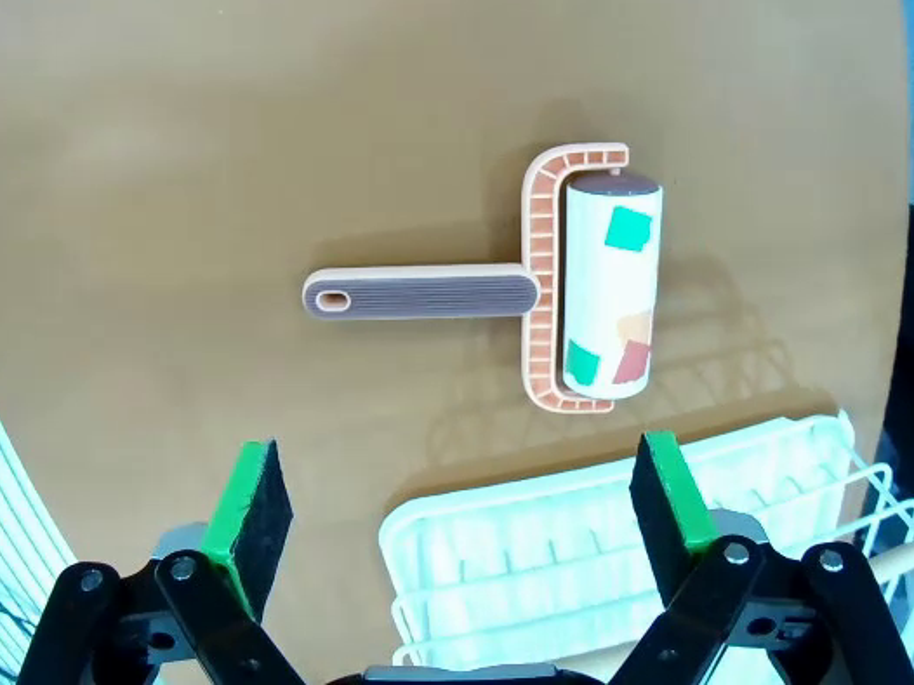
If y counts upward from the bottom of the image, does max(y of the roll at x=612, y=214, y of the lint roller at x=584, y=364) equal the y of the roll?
yes

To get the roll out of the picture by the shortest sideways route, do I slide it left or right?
right

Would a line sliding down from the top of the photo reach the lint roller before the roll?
no

